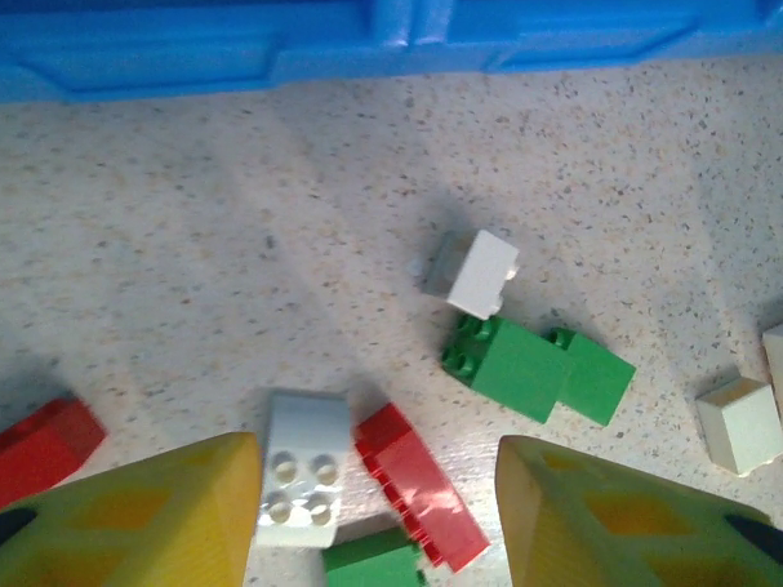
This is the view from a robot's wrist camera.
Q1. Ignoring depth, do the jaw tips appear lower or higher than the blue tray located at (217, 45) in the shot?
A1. The jaw tips are lower in the shot.

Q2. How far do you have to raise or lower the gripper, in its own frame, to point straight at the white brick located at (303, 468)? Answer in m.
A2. Move 0.084 m down.

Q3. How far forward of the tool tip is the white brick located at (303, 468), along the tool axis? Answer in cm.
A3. About 7.3 cm along the axis.

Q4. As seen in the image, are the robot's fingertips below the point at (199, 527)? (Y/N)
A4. N.

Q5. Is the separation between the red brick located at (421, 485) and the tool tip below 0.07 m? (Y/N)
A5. N

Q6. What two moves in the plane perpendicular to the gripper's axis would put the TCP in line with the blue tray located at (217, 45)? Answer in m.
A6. It's 0.050 m left and 0.066 m up in the gripper's frame.

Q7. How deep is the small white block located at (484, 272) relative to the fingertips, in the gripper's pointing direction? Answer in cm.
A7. Estimated 10.9 cm.

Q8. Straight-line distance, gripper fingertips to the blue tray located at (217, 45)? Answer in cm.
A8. My estimate: 13.0 cm.

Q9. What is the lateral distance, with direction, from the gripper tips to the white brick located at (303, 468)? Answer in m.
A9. Roughly 0.029 m left.

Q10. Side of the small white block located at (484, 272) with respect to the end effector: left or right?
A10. Going by the photo, right.

